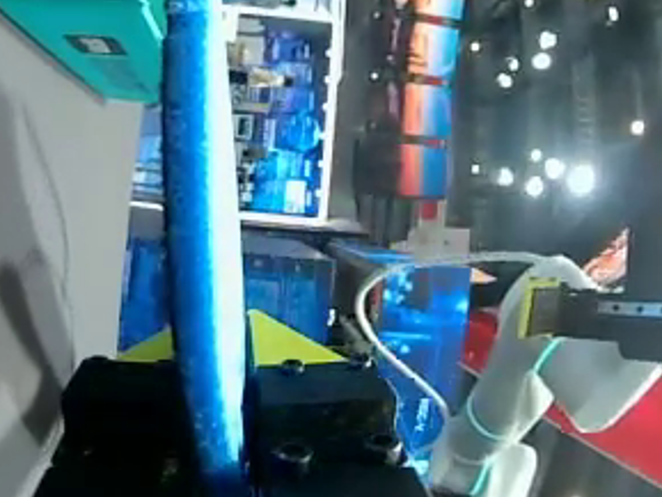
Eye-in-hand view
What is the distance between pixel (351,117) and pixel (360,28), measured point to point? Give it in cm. Approx. 120 centimetres
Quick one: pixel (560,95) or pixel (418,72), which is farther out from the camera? Pixel (418,72)
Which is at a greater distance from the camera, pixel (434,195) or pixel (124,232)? Pixel (434,195)
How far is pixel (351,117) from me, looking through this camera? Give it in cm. Approx. 607 centimetres
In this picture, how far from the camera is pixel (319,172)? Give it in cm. Approx. 608 centimetres
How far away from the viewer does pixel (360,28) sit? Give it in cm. Approx. 588 centimetres
